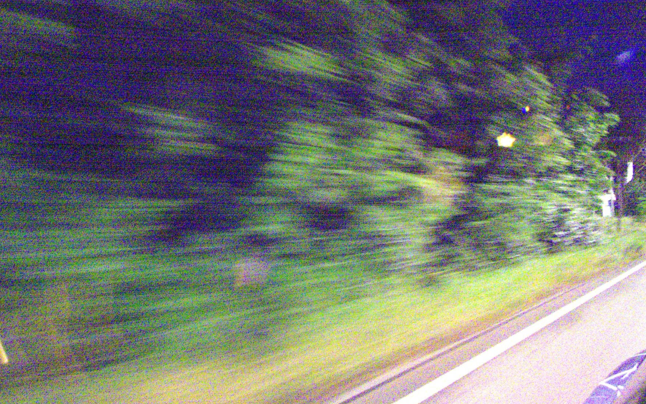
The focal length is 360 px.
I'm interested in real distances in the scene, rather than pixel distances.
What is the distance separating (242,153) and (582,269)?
278 inches

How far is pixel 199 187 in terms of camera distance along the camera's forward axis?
14.7 ft

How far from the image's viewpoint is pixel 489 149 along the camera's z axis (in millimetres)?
9579

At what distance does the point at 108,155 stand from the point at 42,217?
118 cm

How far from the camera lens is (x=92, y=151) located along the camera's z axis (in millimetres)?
4323

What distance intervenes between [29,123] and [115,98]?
1.09 meters

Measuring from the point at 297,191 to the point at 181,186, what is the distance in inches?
65.6

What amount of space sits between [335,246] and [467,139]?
217 inches

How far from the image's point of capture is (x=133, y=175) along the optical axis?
426cm

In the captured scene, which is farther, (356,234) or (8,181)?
(356,234)

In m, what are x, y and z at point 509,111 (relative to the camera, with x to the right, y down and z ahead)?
(4.83, -2.25, 9.49)

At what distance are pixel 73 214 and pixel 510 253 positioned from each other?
7956 mm

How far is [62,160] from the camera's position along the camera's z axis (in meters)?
4.17

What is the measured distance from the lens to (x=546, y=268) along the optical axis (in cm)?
669

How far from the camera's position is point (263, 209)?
5.12m

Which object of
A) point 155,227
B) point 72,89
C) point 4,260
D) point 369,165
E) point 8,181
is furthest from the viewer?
point 369,165

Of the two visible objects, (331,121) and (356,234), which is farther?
(331,121)

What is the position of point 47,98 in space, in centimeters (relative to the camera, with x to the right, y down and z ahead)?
(-375, -135, 493)

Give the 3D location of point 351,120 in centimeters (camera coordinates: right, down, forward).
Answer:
(46, -126, 587)

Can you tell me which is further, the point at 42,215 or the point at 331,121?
the point at 331,121

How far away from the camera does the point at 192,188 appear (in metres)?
5.02

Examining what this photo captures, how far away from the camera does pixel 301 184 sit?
15.0 ft

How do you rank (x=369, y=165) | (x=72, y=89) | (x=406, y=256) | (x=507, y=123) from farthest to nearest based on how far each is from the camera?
(x=507, y=123), (x=369, y=165), (x=406, y=256), (x=72, y=89)
